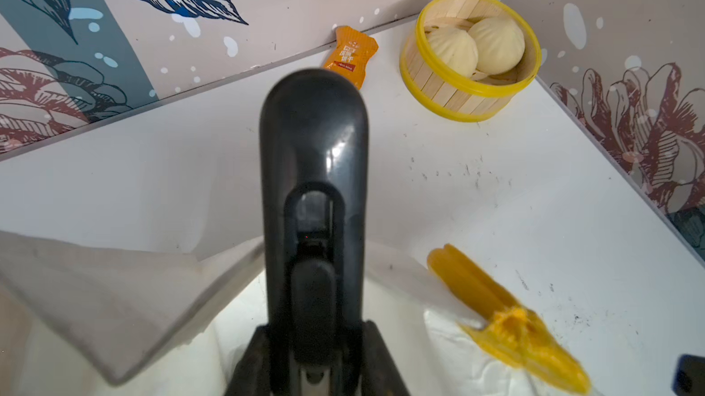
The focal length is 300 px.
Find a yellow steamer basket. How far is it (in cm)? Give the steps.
Location: (465, 100)
Opposite edges: (418, 99), (513, 11)
Apparent span = √((513 − 418)² + (99 − 11)²) = 129 px
Real span ≈ 17.1 cm
Depth = focal length × real span / apparent span = 300 × 17.1 / 129 = 39.8 cm
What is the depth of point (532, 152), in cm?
40.6
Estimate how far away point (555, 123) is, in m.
0.43
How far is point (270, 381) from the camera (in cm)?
8.3
